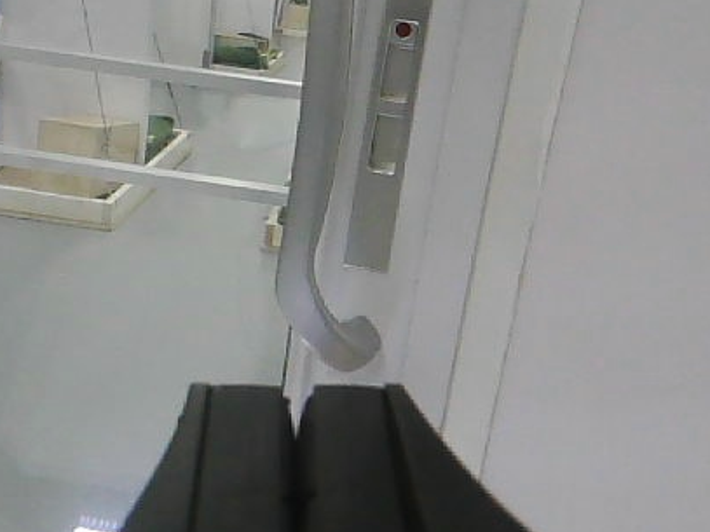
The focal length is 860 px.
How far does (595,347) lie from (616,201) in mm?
99

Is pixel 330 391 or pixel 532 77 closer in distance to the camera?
pixel 330 391

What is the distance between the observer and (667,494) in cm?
60.8

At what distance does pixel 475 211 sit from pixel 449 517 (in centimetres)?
46.9

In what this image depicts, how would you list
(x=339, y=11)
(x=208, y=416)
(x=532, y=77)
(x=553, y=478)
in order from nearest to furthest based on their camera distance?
1. (x=208, y=416)
2. (x=339, y=11)
3. (x=532, y=77)
4. (x=553, y=478)

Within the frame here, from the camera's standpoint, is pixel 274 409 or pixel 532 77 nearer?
pixel 274 409

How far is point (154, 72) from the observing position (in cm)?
54.8

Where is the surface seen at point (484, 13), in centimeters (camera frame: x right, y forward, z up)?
(7.3, 49.1, 14.4)

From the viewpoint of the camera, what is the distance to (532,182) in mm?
542

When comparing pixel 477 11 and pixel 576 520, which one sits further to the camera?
pixel 576 520

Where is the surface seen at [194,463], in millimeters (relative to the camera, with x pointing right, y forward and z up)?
(-18, 97, -22)

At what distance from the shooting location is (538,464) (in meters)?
0.606

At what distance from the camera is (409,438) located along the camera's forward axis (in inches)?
4.06

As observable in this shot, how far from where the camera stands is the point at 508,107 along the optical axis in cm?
52.5

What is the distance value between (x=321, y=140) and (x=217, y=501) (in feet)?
1.332

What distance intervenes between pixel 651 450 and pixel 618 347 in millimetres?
78

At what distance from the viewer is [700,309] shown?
0.563 meters

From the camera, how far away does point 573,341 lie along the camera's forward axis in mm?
577

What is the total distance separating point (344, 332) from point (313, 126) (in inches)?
5.34

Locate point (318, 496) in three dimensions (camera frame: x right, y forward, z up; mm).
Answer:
(-4, 93, -24)

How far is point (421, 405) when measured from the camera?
1.941 ft

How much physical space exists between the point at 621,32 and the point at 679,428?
263 millimetres

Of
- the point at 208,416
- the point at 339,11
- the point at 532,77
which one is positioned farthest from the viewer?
the point at 532,77
